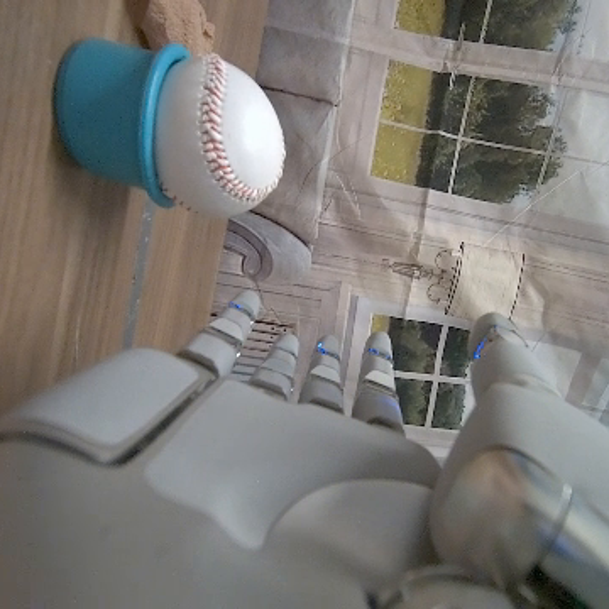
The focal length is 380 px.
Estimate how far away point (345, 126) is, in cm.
55.2
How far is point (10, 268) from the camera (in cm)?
16.2
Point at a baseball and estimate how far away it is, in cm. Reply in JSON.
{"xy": [219, 144], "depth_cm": 17.2}
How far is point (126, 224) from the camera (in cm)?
25.2
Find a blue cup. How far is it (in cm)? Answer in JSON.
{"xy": [110, 75], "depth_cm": 16.7}
